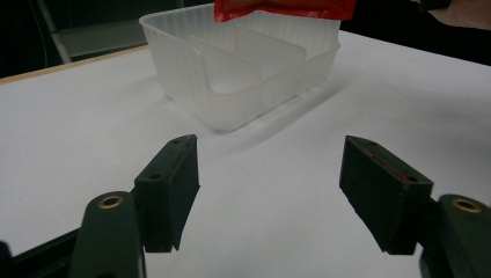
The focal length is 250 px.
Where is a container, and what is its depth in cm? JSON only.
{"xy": [237, 65], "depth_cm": 27.8}
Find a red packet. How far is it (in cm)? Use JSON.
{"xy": [336, 14], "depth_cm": 27.3}
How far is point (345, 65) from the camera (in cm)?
42.2
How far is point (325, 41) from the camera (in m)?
0.360
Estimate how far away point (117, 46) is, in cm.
159.4
